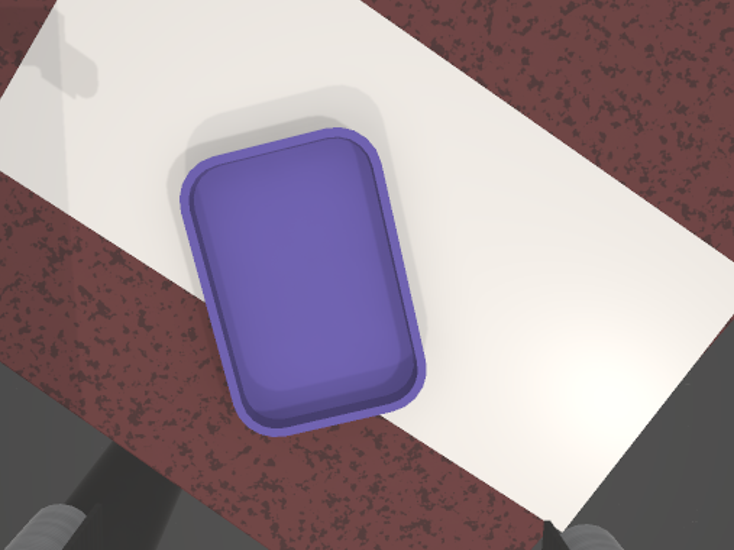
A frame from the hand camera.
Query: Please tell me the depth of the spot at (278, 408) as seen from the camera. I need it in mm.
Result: 404 millimeters
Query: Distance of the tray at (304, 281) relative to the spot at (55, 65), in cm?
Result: 20.9 centimeters
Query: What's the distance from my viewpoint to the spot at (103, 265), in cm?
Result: 38.2 centimeters
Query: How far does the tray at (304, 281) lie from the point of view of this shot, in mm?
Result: 392 millimeters
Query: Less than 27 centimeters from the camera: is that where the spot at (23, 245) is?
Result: no
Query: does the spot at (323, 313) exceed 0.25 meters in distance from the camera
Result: yes
